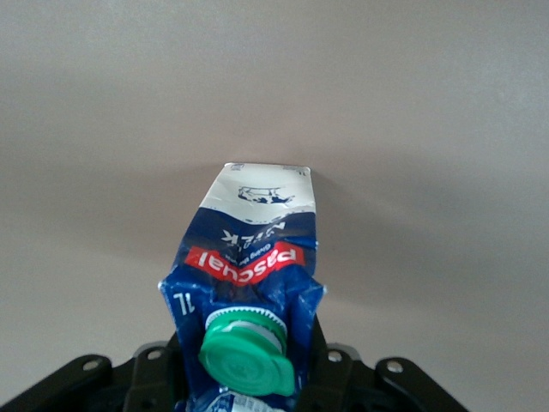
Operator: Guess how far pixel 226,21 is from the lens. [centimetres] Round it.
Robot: 25
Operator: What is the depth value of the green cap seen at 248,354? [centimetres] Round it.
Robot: 11
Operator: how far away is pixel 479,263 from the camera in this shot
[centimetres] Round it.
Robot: 31
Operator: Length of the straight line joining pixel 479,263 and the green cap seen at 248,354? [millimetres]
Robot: 287
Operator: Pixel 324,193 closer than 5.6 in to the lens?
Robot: nope
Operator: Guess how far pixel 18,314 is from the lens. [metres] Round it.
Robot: 0.36
